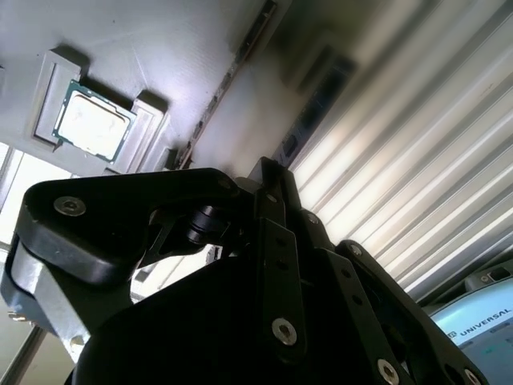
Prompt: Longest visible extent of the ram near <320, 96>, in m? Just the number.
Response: 0.056

